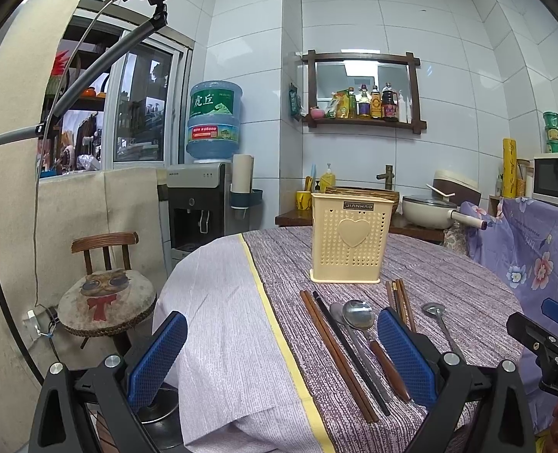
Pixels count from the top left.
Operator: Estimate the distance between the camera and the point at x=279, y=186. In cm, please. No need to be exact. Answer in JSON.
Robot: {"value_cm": 115}
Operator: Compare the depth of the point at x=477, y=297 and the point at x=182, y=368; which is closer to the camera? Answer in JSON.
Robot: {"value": "point at x=182, y=368"}
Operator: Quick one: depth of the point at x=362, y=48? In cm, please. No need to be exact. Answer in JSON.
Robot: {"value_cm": 117}
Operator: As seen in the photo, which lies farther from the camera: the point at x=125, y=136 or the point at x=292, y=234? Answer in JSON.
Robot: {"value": "point at x=125, y=136"}
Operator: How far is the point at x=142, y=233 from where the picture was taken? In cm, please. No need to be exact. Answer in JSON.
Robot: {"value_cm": 94}
